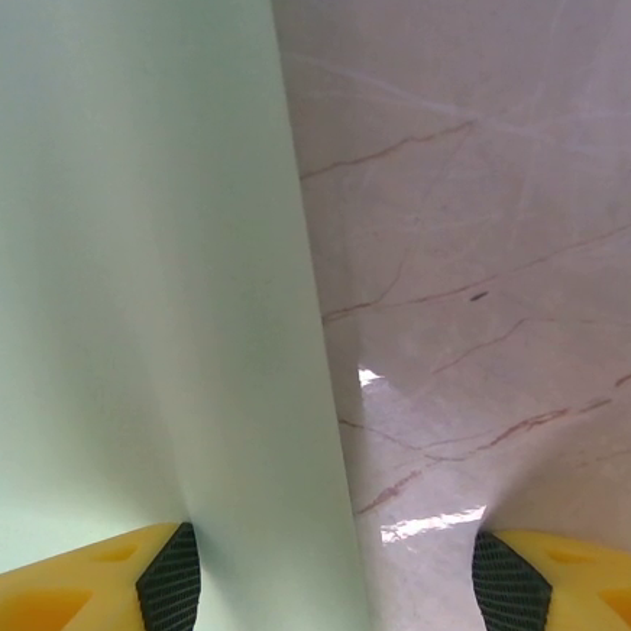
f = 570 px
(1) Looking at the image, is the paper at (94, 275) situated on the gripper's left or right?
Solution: Left.
